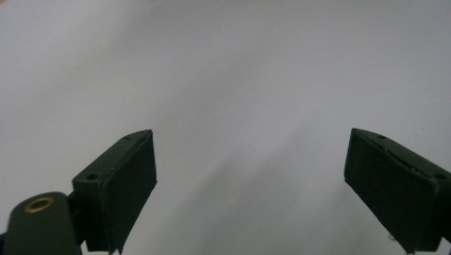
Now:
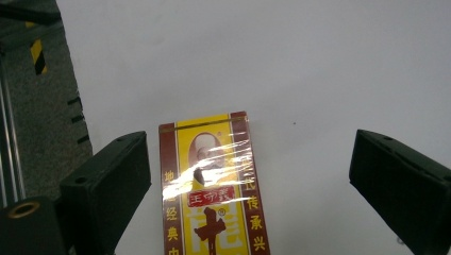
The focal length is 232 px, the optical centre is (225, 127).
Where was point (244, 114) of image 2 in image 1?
out of view
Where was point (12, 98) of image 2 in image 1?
out of view
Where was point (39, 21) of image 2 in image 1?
out of view
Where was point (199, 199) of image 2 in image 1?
out of view
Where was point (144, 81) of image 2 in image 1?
out of view
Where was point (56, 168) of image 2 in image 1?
out of view
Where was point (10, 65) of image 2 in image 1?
out of view
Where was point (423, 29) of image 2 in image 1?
[208, 117]
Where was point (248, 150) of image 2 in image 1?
out of view
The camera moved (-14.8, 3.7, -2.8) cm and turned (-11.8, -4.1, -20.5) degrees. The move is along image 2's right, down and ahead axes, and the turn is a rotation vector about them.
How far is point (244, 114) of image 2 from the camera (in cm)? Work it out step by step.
Same point in image 1: out of view, so can't triangulate
Estimated depth ≈ 15.4 cm
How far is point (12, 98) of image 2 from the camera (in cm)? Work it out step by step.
Same point in image 1: out of view, so can't triangulate
Estimated depth ≈ 102.9 cm
